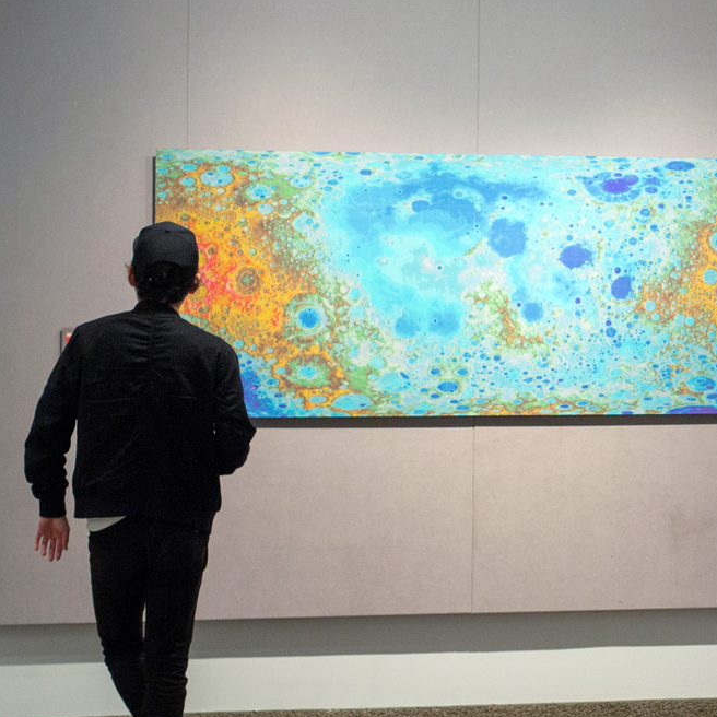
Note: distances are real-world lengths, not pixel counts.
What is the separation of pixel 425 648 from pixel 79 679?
1180 millimetres

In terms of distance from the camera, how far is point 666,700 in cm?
511

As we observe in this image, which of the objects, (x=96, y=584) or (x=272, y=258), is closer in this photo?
(x=96, y=584)

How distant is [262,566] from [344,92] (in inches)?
63.9

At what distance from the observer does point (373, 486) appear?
497 centimetres

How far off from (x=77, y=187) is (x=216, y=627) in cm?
154

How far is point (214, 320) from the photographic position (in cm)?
486

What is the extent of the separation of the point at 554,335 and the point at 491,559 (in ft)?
2.64

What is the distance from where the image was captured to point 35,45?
15.8 ft

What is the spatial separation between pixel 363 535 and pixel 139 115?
1586 mm

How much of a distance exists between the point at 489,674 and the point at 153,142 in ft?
7.07

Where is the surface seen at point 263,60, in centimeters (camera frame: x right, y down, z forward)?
(-31, -99, 493)

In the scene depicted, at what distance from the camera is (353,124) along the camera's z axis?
4970 millimetres

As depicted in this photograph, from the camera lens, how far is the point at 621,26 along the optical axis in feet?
16.7

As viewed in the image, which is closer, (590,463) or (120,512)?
(120,512)

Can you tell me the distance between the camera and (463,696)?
16.6ft

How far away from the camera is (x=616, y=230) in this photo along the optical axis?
5.03 meters

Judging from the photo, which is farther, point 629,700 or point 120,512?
point 629,700

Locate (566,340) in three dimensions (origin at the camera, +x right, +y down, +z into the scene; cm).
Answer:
(72, -6, 501)

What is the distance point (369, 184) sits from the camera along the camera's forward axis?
4.94 metres

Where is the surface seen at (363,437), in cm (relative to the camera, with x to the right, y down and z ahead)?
(2, 27, 497)
